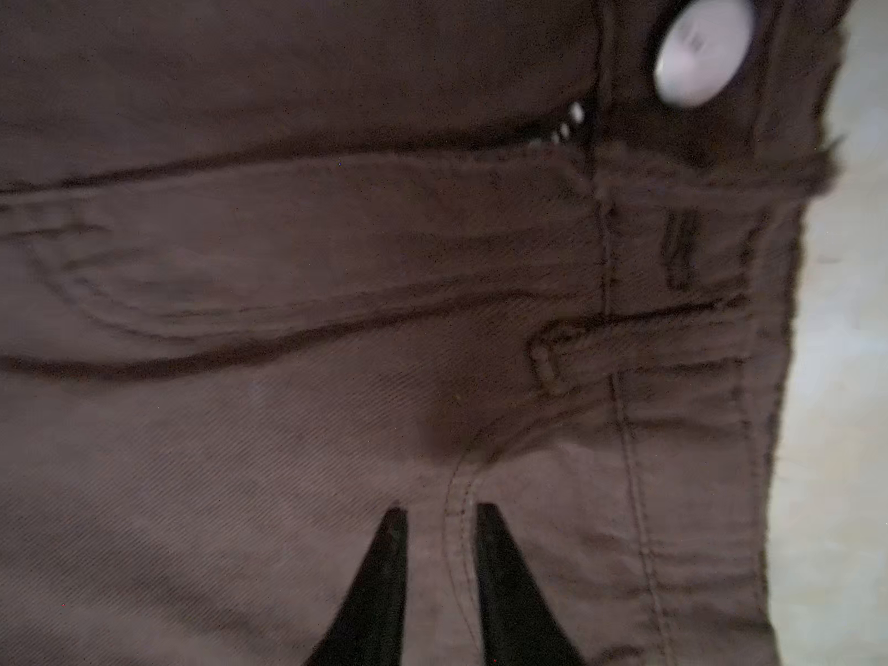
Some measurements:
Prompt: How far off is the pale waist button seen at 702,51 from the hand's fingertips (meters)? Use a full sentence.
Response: The gap from the gripper tips to the pale waist button seen at 702,51 is around 0.124 meters.

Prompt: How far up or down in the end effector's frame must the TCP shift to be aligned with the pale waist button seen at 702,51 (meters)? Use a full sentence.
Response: The up/down offset of the pale waist button seen at 702,51 from the tool axis, in the tool frame, is 0.102 meters up.

